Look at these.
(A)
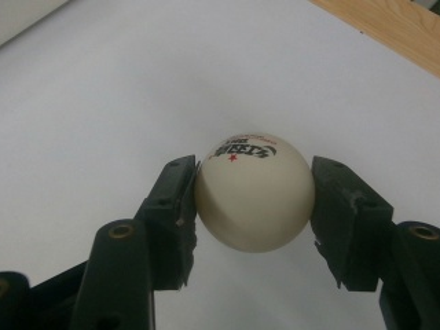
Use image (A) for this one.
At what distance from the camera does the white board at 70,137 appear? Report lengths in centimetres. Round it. The z-distance from the camera to the white board at 70,137 is 23 cm.
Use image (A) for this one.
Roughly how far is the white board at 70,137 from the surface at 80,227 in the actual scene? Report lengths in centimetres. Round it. From the white board at 70,137 to the surface at 80,227 it is 7 cm.
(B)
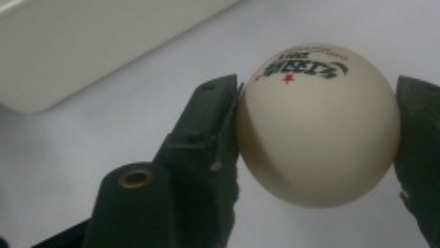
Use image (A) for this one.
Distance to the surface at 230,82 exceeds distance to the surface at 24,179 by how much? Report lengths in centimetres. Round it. The offset in depth of the surface at 230,82 relative to the surface at 24,179 is 3 cm.
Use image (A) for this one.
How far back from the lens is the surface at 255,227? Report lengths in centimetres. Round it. Measured from the camera, the surface at 255,227 is 8 cm away.
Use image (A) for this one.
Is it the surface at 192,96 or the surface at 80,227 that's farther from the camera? Between the surface at 192,96 and the surface at 80,227, the one lying at greater depth is the surface at 192,96.
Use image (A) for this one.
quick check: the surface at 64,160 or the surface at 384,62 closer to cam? Of the surface at 64,160 and the surface at 384,62, the one in front from the camera's view is the surface at 64,160.
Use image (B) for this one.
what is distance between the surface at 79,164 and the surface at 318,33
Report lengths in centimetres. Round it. Between the surface at 79,164 and the surface at 318,33, the distance is 18 cm.
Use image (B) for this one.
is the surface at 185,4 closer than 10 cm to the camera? no
